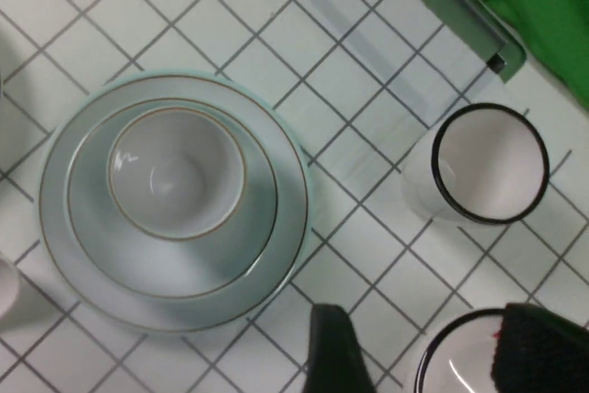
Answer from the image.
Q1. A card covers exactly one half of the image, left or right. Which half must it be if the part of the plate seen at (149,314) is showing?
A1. right

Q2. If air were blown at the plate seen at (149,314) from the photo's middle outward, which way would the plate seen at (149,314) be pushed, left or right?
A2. left

